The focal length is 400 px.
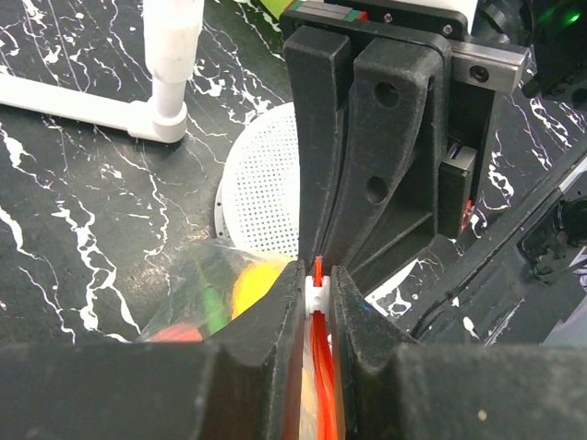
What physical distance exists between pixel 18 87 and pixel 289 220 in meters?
0.257

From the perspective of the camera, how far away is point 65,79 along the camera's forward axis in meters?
0.394

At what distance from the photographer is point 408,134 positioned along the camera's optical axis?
0.116 m

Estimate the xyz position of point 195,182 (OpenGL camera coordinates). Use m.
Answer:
(-0.096, 0.037, -0.402)

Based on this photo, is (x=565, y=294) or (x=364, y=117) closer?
(x=364, y=117)

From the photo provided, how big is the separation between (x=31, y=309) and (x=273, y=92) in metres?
0.311

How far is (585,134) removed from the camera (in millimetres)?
595

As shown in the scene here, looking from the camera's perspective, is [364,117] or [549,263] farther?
[549,263]

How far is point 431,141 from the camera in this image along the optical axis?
12.9cm

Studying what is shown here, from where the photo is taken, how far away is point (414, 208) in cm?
16.4

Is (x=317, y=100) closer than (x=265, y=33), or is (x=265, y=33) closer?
(x=317, y=100)

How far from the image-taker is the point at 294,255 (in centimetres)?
33.9

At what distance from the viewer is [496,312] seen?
46.0 cm

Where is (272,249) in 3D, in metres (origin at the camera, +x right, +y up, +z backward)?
(-0.017, -0.025, -0.336)

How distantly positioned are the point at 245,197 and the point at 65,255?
0.534 ft

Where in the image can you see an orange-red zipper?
(319, 368)

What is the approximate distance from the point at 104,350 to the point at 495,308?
50.9 centimetres

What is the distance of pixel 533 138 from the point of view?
1.822 feet
